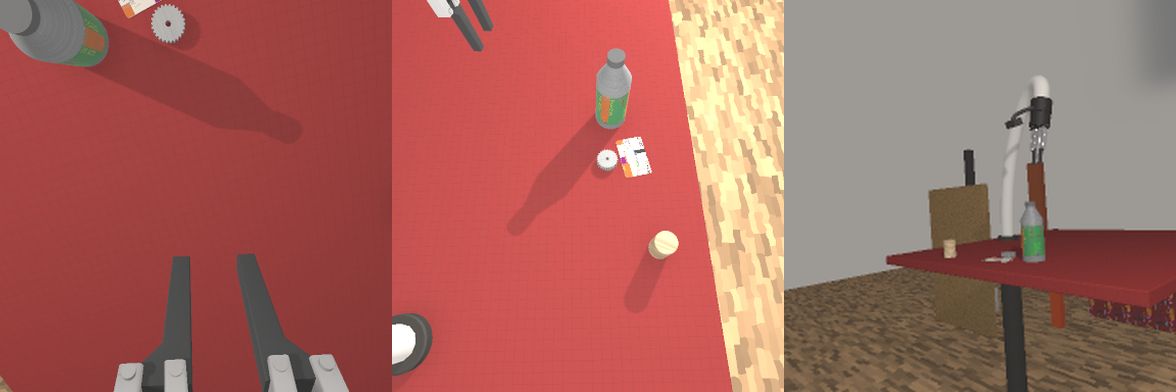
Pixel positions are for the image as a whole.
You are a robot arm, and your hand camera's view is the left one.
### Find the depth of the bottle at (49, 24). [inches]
8.7 inches.

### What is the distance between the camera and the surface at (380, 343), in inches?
23.2 inches.

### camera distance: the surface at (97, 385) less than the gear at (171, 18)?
No.

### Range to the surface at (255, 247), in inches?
19.0 inches.

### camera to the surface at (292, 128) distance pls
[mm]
406 millimeters.

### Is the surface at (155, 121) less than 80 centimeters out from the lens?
Yes.

